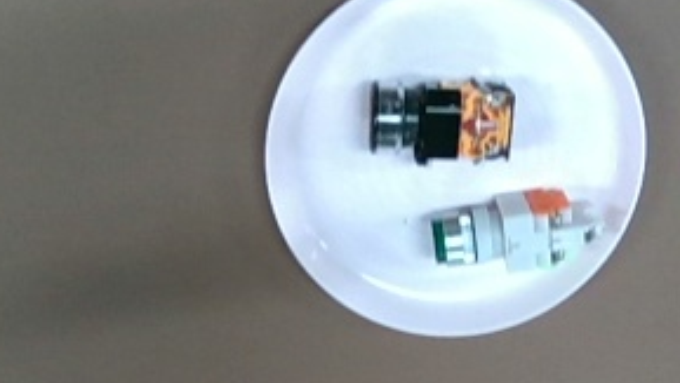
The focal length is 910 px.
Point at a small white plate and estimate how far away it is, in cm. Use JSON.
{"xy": [335, 214], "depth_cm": 46.9}
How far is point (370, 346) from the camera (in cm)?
50.6
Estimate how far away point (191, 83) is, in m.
0.44
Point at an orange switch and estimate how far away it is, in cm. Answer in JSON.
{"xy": [436, 121], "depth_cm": 42.6}
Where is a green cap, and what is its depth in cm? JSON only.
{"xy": [504, 233], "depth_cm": 44.2}
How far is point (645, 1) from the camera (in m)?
0.43
